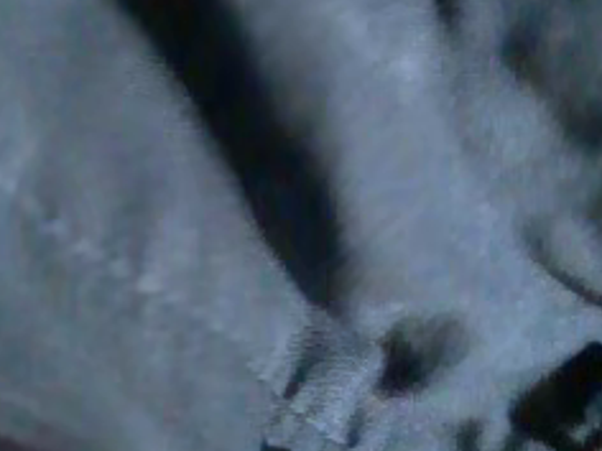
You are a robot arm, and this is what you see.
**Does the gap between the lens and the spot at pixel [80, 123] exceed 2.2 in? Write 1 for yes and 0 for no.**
1

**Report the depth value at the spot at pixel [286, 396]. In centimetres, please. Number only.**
10.7

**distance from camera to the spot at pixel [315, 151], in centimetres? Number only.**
9.5

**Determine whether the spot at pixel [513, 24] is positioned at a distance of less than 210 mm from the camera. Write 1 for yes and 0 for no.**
1

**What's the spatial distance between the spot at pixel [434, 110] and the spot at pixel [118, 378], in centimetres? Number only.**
5.4

